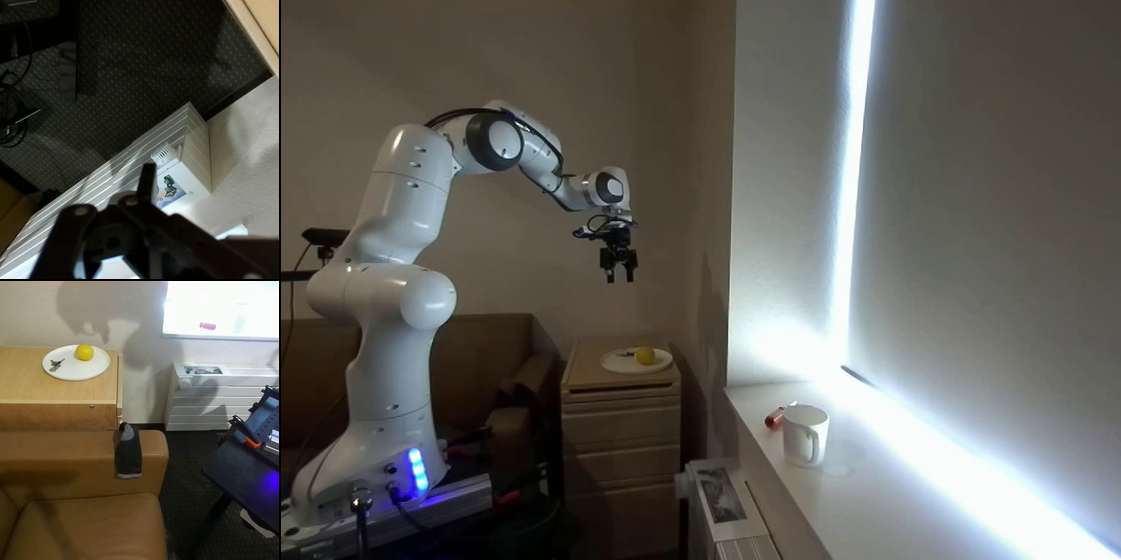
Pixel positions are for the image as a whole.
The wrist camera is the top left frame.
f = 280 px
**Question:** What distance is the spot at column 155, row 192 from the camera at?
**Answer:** ~13.9 cm

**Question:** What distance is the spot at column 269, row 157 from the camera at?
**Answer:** ~67.4 cm

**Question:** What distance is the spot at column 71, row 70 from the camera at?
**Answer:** ~128.0 cm

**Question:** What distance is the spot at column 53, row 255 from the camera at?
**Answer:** ~9.0 cm

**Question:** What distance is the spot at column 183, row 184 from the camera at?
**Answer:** ~73.8 cm

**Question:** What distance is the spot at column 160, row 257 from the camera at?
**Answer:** ~9.6 cm

